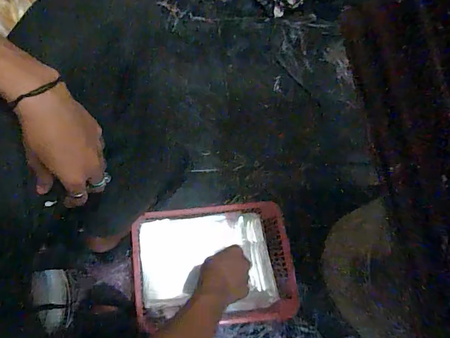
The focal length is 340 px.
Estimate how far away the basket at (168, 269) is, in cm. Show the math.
Endpoints: (131, 273), (292, 258)
Actual size ≈ 29.8 cm
Size in pixels = sqrt((292 - 131)^2 + (273 - 258)^2) = 162 px
Distance from the camera = focal length * actual size / size in pixels = 340 * 29.8 / 162 = 62.5 cm
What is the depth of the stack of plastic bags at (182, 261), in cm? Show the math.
Endpoints: (140, 268), (273, 268)
Actual size ≈ 24.2 cm
Size in pixels = 273 - 140 = 133 px
Distance from the camera = focal length * actual size / size in pixels = 340 * 24.2 / 133 = 61.9 cm
